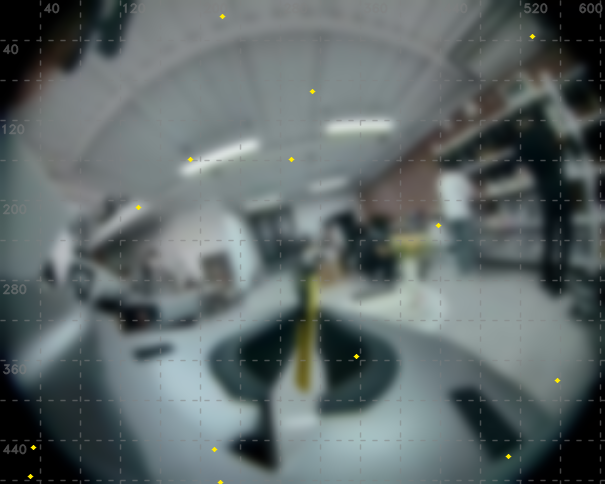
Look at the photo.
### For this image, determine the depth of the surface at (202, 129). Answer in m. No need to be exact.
Approx. 1.4 meters

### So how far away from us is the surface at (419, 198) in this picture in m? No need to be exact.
Approx. 2.9 meters

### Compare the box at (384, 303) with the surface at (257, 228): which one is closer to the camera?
The box at (384, 303)

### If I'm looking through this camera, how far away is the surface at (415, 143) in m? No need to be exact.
Approx. 2.4 meters

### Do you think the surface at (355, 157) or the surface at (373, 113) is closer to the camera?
The surface at (373, 113)

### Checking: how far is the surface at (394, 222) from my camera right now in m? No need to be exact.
Approx. 4.0 meters

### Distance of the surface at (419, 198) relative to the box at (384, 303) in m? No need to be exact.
Approx. 3.7 meters

